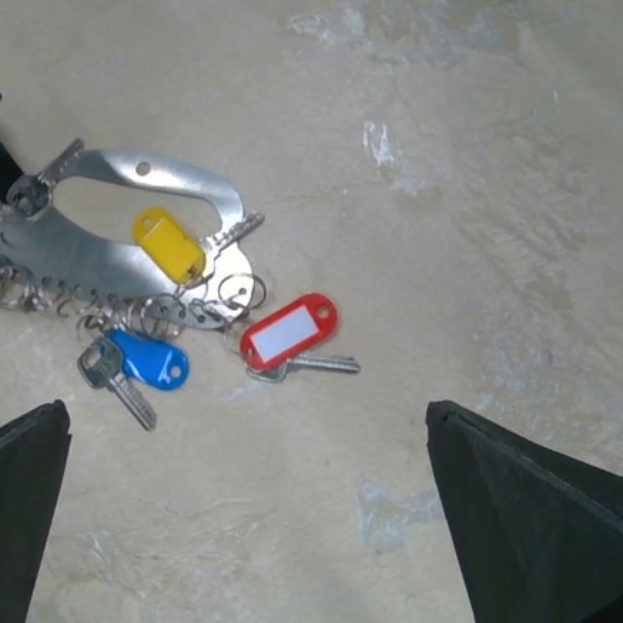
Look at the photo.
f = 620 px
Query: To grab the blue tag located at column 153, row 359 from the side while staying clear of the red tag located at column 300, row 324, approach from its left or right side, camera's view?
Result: left
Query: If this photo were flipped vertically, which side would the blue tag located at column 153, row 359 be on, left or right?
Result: left
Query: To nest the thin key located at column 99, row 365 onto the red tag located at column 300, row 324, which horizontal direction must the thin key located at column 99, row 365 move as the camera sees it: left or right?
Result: right
